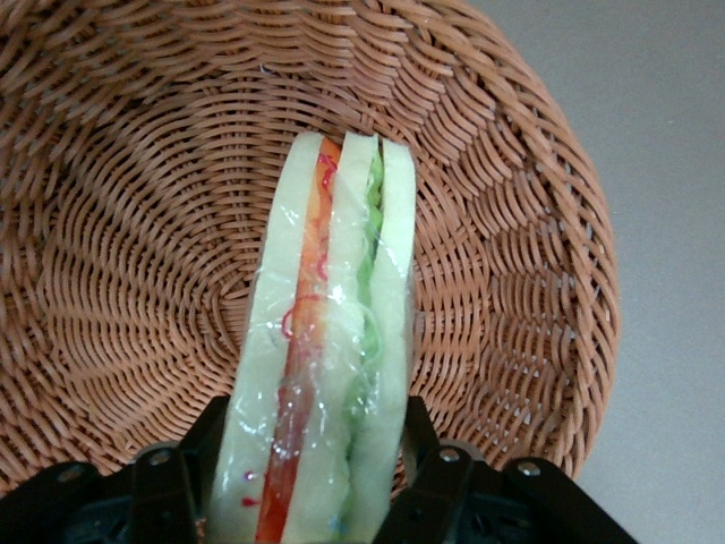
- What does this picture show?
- A robot gripper holds a plastic-wrapped sandwich with red-orange and green fillings over a round brown wicker basket on a plain grey surface.
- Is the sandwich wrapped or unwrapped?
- Wrapped in clear plastic
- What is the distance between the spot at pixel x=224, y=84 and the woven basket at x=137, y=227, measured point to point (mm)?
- 75 millimeters
